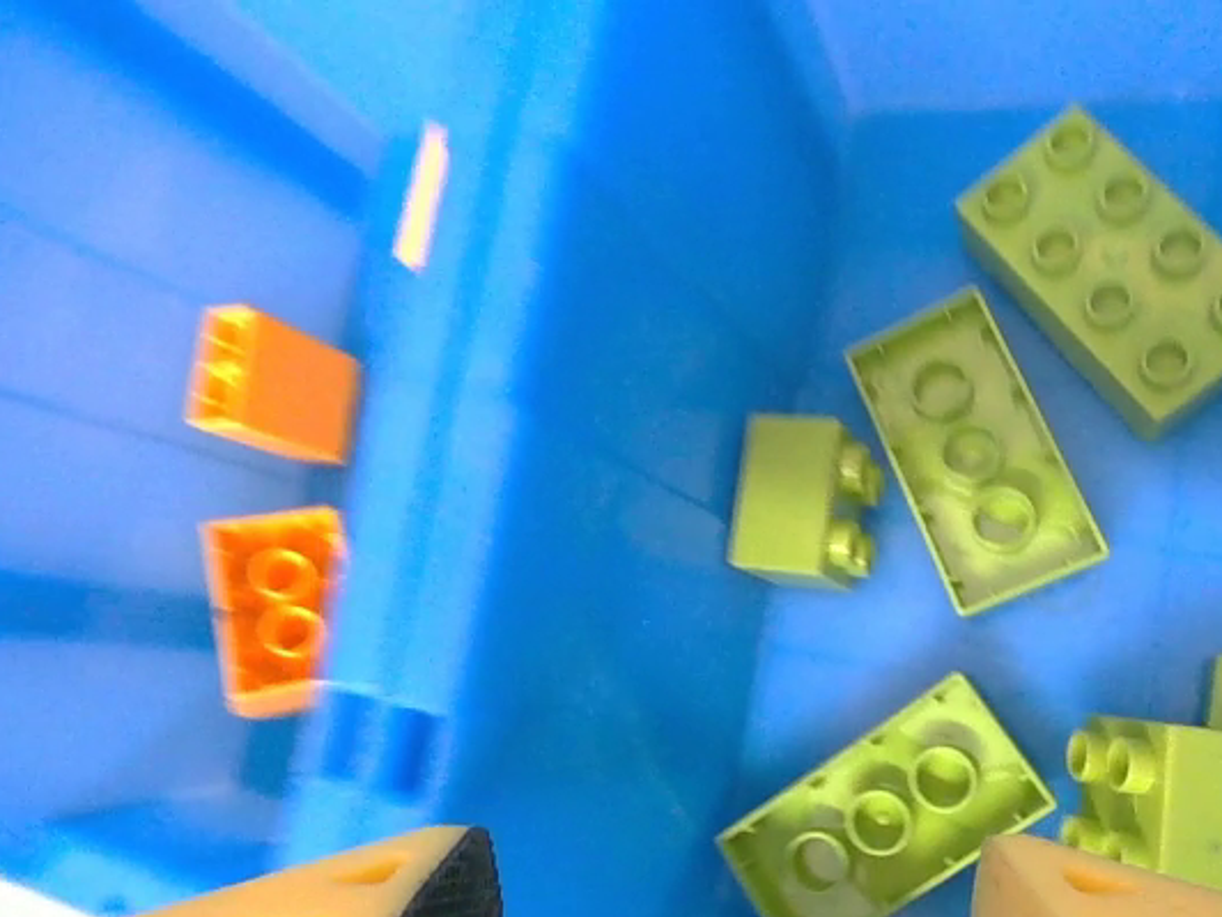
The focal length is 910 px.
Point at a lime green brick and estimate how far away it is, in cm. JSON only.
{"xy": [1007, 522], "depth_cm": 18.8}
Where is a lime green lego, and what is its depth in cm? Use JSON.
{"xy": [885, 821], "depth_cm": 18.7}
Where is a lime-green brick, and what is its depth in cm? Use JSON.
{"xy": [1174, 794], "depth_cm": 14.9}
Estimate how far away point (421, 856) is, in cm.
8.3
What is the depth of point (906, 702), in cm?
19.9
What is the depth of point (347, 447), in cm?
26.5
